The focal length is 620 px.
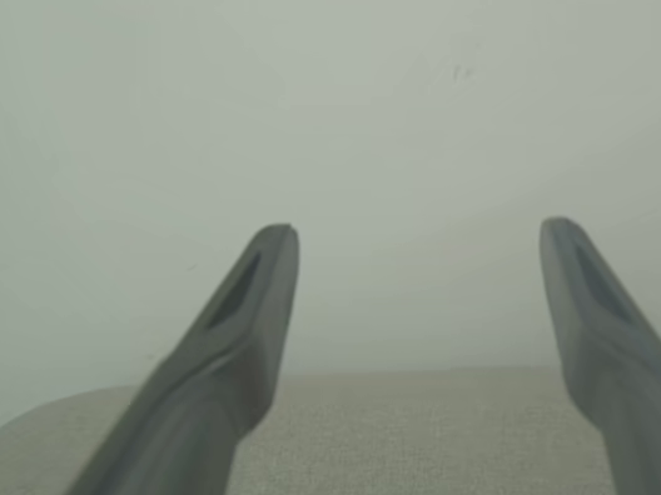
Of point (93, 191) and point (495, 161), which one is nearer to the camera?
point (495, 161)

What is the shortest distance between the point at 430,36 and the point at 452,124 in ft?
0.31

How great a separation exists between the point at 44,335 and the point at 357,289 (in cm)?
38.3

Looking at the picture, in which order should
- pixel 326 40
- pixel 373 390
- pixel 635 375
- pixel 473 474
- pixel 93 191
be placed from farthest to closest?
pixel 93 191
pixel 326 40
pixel 373 390
pixel 473 474
pixel 635 375

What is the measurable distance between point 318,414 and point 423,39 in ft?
1.25

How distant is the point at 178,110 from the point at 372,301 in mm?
299

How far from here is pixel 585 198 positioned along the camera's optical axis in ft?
2.09

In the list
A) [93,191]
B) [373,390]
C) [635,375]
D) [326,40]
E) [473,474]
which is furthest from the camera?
[93,191]

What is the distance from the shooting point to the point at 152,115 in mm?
700

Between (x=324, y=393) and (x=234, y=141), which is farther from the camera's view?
(x=234, y=141)

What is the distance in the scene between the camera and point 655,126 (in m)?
0.60

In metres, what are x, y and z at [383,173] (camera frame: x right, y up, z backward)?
(0.059, 0.082, -0.671)

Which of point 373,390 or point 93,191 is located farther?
point 93,191

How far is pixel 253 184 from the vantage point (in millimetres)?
703

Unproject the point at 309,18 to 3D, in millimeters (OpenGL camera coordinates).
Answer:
(-21, 239, -634)

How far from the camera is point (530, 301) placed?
68.5cm

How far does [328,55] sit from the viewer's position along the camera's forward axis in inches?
25.31

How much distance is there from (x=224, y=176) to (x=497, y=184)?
0.30 m

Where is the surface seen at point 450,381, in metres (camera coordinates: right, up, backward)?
(0.100, -0.112, -0.515)

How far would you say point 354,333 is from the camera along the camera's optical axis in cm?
73.7

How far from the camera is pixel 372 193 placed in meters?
0.68

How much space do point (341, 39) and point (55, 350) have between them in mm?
510

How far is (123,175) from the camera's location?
28.66 inches
